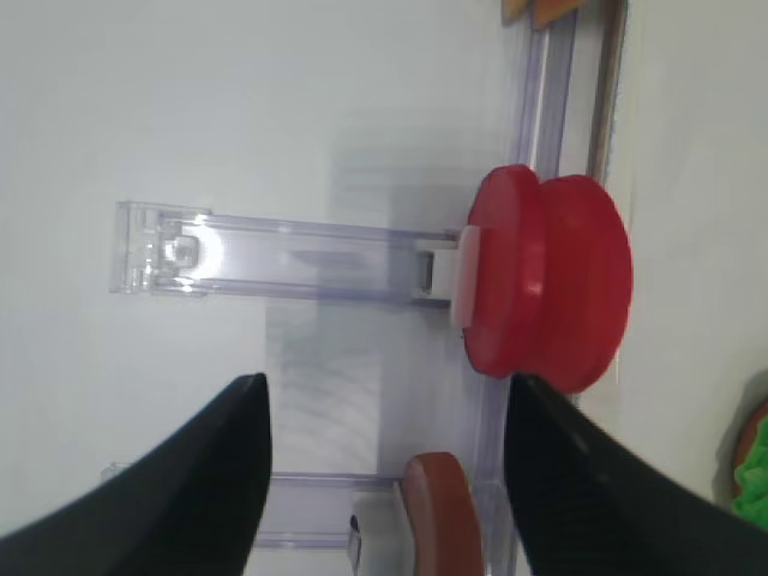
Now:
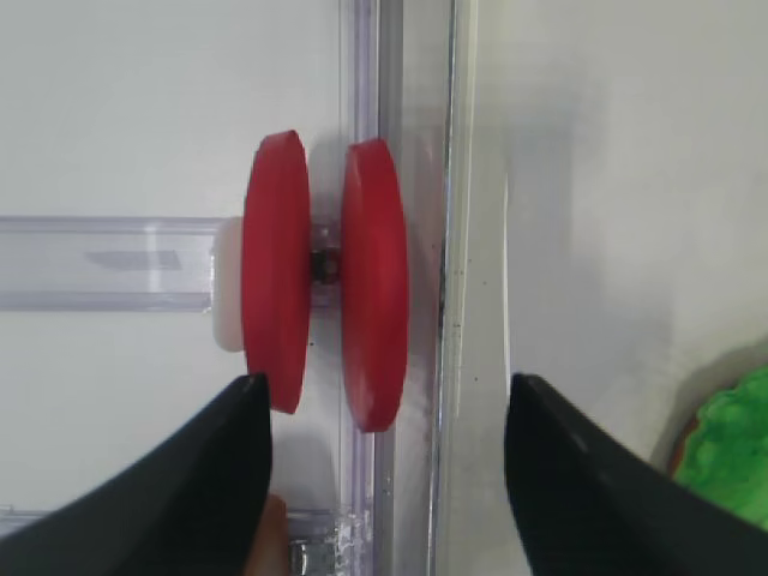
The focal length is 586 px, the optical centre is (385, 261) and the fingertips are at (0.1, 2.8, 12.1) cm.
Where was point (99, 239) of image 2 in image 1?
[298, 239]
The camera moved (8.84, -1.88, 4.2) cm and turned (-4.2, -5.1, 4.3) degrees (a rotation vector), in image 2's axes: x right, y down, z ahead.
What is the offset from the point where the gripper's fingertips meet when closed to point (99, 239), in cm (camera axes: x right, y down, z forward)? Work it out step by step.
Match in image 1: (298, 239)
Lens distortion: small
With the camera's turn undone = (298, 239) rotated by (4.2, 5.1, -4.3) degrees = (347, 201)
Parallax in x = 347 - 99 = 248 px
Pixels from centre = 347 - 385 = -38 px
Depth = (focal length * move right - pixels from centre * move ahead) / parallax = (586 * 8.84 - (-38) * 4.2) / 248 = (5180.24 - (-159.6)) / 248 = 5339.84 / 248 = 21.5 cm
Right of the camera = (x - centre x) * depth / focal length = (99 - 385) * 21.5 / 586 = -10.5 cm
Down from the camera = (y - centre y) * depth / focal length = (239 - 261) * 21.5 / 586 = -0.8 cm
From the fingertips = (right, down, depth) - fingertips = (-10.5, -0.8, 21.5) - (0.1, 2.8, 12.1) = (-10.6, -3.6, 9.4) cm
Would closing now pinch that exact spot? no
